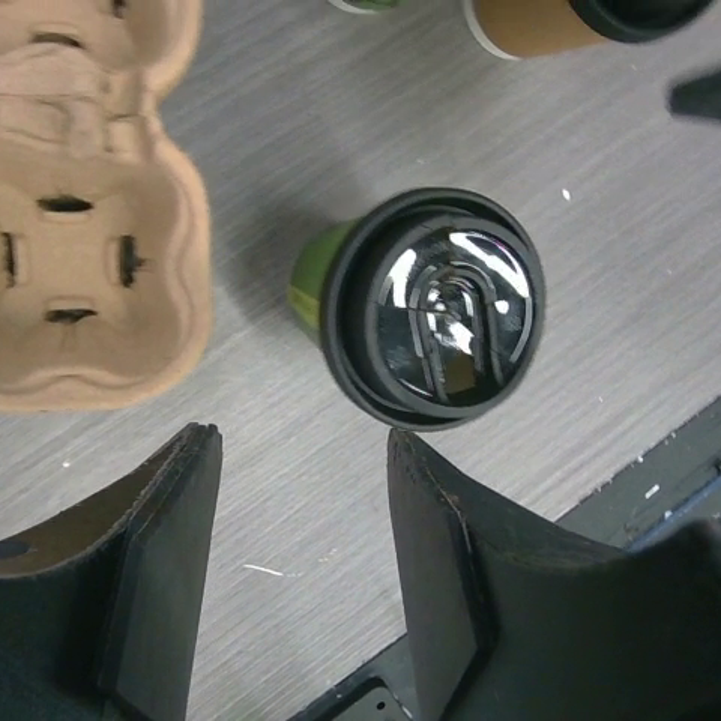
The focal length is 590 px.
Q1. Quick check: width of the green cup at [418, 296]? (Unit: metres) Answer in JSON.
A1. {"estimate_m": 0.082}

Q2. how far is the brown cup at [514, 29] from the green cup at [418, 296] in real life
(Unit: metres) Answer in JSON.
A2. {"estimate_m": 0.166}

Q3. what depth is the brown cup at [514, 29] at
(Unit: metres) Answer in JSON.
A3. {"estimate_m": 0.275}

